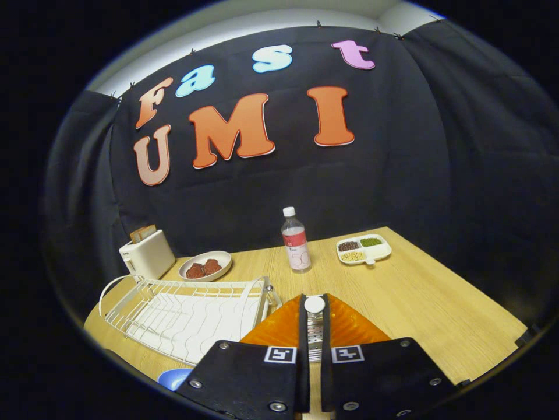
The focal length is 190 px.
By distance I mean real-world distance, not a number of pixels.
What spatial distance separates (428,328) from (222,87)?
1.054 meters

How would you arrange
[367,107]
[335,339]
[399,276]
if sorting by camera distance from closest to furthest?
1. [335,339]
2. [399,276]
3. [367,107]

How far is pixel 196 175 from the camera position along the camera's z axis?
2.392 feet

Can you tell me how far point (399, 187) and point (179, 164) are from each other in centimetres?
92.7

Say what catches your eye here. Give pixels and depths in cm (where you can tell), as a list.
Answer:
- divided dish (364,249): 46.6 cm
- bowl (205,266): 56.9 cm
- bottle (295,240): 44.0 cm
- spoon (314,326)
- table (430,303): 22.2 cm
- toaster (147,255)

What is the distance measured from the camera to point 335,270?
1.425 ft

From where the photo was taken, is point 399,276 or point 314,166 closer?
point 399,276

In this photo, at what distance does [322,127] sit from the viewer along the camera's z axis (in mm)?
636

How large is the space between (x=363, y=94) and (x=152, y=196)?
1062 mm

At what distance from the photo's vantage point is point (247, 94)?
24.79 inches

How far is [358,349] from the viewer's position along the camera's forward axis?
0.055m

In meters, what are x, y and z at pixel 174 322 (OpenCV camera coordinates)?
(-0.251, 0.273, 0.302)

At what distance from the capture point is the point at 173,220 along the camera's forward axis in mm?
792

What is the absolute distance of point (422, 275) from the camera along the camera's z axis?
30.6 centimetres

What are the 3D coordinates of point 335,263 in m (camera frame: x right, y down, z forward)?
(0.143, 0.162, 0.464)

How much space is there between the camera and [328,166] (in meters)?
0.670

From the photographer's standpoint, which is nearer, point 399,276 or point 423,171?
point 399,276

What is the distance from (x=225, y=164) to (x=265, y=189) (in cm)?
19.4
